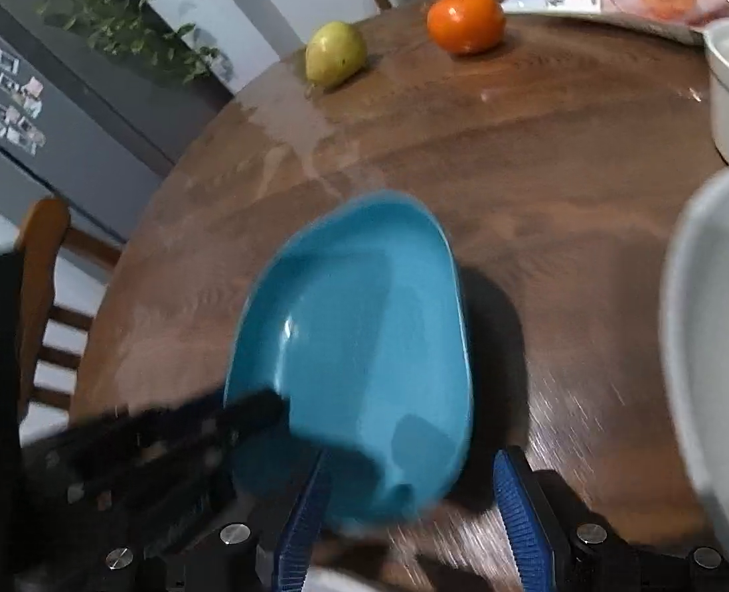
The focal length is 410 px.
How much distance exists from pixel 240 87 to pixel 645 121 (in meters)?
1.369

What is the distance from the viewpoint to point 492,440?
0.456 feet

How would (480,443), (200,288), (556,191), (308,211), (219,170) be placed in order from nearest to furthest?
1. (480,443)
2. (556,191)
3. (308,211)
4. (200,288)
5. (219,170)

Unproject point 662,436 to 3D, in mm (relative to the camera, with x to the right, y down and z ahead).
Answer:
(102, 46, 107)

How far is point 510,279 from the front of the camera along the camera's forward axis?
16.9 cm

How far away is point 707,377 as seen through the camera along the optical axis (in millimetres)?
84

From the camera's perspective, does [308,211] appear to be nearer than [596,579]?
No

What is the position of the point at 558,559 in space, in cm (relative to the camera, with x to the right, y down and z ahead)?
(3.6, 5.0, 6.0)

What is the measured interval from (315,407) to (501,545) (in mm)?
101

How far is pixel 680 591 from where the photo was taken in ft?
0.151

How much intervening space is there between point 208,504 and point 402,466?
74 millimetres

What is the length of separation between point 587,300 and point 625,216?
4.8 centimetres

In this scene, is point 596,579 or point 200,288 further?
point 200,288

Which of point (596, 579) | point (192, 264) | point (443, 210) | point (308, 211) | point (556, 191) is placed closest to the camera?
point (596, 579)

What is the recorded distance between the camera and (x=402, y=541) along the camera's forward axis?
135mm

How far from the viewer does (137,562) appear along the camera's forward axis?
63 mm

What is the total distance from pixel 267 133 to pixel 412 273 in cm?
27.8

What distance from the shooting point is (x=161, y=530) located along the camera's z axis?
92 mm

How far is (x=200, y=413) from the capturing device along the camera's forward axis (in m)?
0.180

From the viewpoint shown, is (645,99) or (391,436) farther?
(645,99)

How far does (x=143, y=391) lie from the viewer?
0.277m

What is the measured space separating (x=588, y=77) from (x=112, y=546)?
1.063 feet

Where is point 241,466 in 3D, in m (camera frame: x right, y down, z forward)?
(-0.057, 0.074, 0.166)
